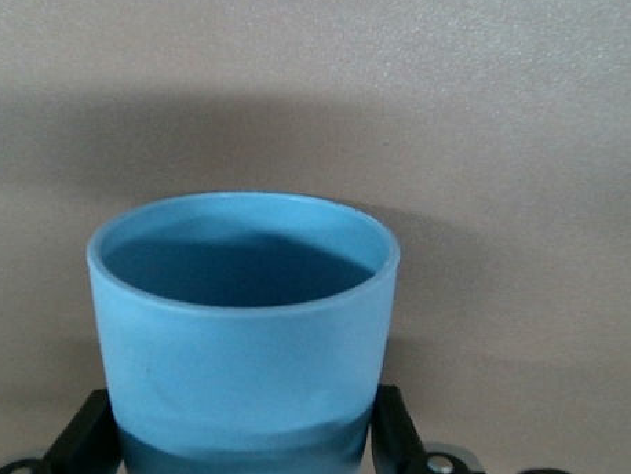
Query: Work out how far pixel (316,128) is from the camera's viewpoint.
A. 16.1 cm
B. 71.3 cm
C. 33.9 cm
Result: A. 16.1 cm
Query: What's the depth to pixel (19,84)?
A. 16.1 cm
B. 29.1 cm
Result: A. 16.1 cm
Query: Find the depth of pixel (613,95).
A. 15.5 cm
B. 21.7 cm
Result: A. 15.5 cm
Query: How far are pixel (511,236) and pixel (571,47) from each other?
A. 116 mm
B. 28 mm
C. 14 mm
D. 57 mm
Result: D. 57 mm
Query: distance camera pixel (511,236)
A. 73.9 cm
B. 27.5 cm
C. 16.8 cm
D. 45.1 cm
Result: C. 16.8 cm
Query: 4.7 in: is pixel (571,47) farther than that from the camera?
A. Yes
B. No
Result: A. Yes
